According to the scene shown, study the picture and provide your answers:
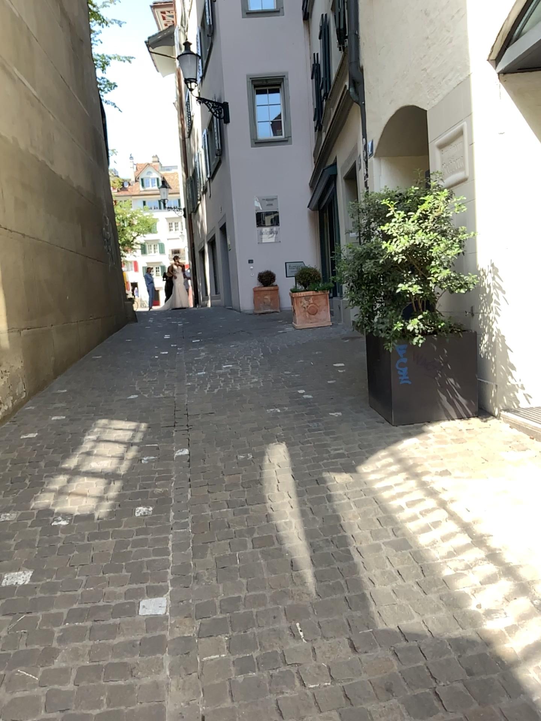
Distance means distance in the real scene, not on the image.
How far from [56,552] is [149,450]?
1.33 m

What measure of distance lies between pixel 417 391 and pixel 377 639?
226cm

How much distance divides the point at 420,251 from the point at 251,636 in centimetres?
261

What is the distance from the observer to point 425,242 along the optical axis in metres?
3.75

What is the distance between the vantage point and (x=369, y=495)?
3.09 m

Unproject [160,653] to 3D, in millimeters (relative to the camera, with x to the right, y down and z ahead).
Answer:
(-382, 1016, 2082)

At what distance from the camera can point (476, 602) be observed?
7.16 feet

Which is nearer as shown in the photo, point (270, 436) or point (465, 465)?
point (465, 465)

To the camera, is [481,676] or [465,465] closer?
[481,676]

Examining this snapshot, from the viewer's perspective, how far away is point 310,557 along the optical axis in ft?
8.48

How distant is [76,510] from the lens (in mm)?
3162

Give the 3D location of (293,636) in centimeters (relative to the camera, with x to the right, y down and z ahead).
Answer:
(8, 97, 212)

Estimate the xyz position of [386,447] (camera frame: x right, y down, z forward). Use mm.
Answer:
(708, 554, 3744)

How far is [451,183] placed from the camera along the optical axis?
4547mm

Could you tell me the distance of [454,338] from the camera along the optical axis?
4.11m

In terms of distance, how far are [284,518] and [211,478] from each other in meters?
0.71

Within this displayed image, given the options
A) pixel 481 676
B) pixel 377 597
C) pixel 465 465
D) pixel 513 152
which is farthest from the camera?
pixel 513 152

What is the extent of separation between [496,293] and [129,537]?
2.81 meters

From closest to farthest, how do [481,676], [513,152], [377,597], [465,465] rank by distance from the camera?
1. [481,676]
2. [377,597]
3. [465,465]
4. [513,152]

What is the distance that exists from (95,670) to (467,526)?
163 cm

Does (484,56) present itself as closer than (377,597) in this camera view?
No

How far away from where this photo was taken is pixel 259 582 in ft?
8.01

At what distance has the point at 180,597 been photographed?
2387 millimetres
